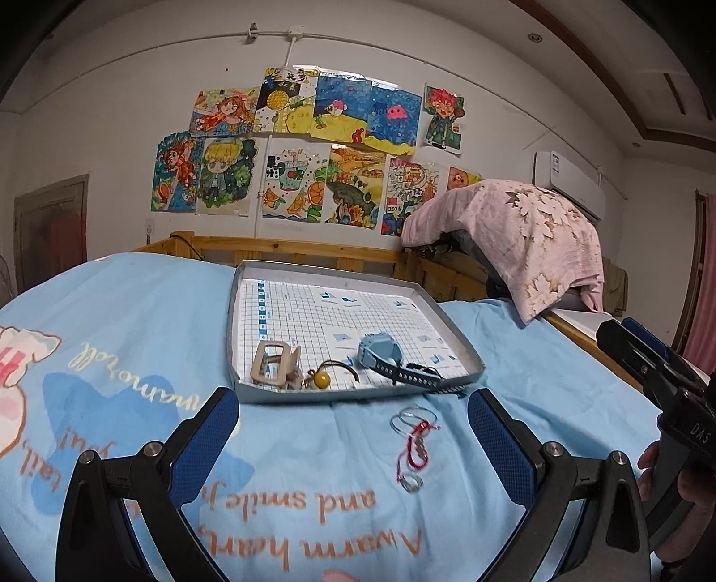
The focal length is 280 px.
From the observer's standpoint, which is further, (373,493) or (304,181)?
(304,181)

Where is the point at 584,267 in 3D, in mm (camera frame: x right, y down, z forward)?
(649, -126, 565)

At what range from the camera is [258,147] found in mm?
990

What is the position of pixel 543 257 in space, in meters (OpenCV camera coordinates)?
(0.445, -0.128, 0.526)

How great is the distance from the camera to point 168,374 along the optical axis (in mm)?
235

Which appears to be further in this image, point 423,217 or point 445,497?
point 423,217

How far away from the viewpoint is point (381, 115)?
1.037 meters

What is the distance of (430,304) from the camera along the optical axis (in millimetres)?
523

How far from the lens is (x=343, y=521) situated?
0.530 ft

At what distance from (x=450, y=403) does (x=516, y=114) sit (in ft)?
5.741

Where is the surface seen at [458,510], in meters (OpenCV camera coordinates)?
(0.087, 0.165, 0.175)

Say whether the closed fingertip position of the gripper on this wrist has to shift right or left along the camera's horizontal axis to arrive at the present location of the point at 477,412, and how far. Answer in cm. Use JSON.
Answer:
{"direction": "right", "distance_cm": 5.0}

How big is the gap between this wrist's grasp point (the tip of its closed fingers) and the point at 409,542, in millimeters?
140

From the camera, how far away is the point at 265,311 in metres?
0.380

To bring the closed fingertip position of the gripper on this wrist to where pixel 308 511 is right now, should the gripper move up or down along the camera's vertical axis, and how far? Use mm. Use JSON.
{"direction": "down", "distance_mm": 115}

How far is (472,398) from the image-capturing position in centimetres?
10.4

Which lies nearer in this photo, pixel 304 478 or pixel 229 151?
pixel 304 478

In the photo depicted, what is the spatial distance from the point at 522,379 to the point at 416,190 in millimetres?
1095

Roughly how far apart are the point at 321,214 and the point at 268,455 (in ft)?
3.630

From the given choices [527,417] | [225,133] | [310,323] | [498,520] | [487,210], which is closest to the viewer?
[498,520]

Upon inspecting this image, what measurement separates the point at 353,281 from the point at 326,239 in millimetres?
759

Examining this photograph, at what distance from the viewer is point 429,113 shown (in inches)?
41.95

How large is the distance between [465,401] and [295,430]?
0.731 ft

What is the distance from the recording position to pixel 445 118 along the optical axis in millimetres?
1085

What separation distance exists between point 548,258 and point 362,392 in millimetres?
550

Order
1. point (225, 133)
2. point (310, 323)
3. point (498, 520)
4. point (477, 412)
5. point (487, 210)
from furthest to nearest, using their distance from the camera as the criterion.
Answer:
point (225, 133)
point (487, 210)
point (310, 323)
point (498, 520)
point (477, 412)

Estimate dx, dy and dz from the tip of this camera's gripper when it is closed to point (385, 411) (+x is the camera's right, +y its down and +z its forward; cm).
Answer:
(3.7, 7.9, 17.2)
